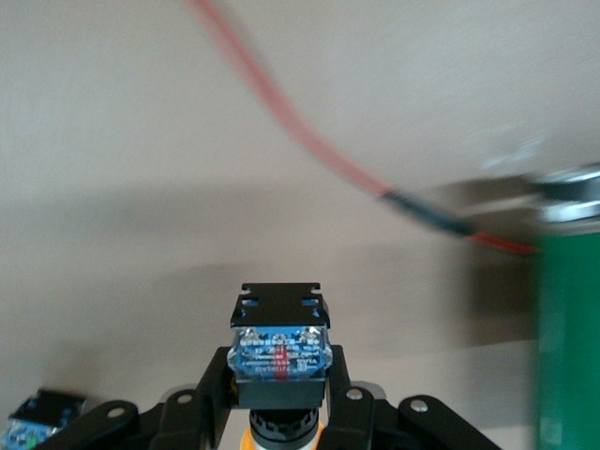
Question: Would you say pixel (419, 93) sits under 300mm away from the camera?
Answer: Yep

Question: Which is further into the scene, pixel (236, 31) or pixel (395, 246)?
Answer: Pixel (395, 246), it's more distant.

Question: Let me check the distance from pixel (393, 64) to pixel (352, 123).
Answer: 39mm or so.

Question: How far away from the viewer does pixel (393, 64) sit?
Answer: Looks like 206mm.

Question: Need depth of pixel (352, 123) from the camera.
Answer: Somewhere near 213mm.

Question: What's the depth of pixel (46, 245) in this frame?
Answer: 227mm from the camera.

